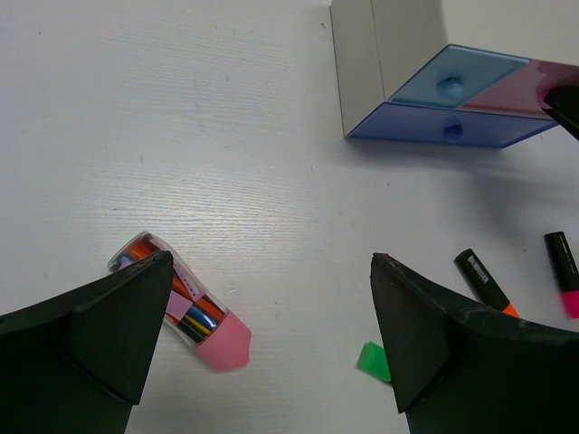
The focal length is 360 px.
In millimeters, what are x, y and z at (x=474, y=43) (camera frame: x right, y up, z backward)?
(135, 124, -247)

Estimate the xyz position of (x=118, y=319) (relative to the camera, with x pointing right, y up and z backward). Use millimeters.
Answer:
(-48, -29, -103)

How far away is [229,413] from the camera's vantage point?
303mm

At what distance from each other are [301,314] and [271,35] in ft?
0.977

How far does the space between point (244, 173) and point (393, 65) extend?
0.538 feet

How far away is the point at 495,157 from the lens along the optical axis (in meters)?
0.449

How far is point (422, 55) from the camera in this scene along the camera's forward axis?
268mm

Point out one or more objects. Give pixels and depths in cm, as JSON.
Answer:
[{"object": "pink cylinder", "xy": [194, 316], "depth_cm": 27.2}]

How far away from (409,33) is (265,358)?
0.983 feet

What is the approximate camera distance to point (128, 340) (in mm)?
109

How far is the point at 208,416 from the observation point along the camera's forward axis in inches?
11.73

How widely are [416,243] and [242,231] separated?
0.193m

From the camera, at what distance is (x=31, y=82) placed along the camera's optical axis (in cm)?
30.8

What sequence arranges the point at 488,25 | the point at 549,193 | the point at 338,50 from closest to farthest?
the point at 488,25
the point at 338,50
the point at 549,193

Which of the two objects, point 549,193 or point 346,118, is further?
point 549,193

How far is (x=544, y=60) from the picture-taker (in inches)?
10.46

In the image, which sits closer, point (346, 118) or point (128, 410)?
point (128, 410)

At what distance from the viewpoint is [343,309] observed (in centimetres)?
35.0
